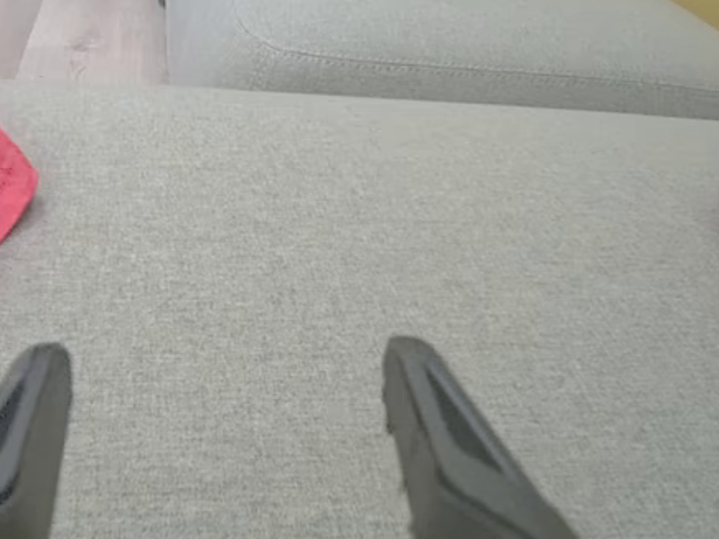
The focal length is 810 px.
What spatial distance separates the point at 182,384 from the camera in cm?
24.5

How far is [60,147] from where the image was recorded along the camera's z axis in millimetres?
363

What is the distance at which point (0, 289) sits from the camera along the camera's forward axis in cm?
26.5

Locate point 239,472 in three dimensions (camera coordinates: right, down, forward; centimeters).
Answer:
(-3.4, 5.7, 22.3)

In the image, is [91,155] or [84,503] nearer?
[84,503]

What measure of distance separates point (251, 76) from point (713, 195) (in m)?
0.40

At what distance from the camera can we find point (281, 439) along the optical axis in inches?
9.31

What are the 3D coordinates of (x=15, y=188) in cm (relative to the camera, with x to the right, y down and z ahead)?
(-13.4, -3.2, 29.9)

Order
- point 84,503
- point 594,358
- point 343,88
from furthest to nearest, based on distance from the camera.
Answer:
point 343,88 → point 594,358 → point 84,503

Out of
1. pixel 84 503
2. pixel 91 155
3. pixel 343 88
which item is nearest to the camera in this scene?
pixel 84 503

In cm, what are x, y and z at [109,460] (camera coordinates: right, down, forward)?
(-6.9, 5.4, 21.6)

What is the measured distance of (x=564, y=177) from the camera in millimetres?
419

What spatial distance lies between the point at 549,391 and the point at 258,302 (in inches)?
4.03

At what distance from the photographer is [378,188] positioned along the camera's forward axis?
37.4 cm

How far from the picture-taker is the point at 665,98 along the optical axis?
79.5 cm

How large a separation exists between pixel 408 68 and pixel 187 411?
529 mm

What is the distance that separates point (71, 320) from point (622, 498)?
0.18 metres

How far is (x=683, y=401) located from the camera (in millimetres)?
287

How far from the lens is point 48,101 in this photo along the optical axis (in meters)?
0.41

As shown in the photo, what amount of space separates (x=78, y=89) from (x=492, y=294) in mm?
265

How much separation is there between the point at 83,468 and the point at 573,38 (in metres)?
0.69
